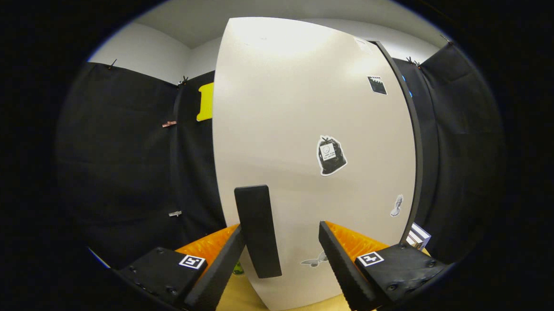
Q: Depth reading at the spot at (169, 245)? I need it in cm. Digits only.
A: 61.4
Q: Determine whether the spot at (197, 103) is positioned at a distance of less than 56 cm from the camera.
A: Nope.
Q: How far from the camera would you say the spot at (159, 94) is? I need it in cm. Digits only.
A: 75.6
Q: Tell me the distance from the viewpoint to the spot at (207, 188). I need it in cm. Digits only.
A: 82.1
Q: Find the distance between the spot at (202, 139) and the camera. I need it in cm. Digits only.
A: 83.3
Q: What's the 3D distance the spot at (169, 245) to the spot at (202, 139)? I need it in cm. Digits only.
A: 80.0
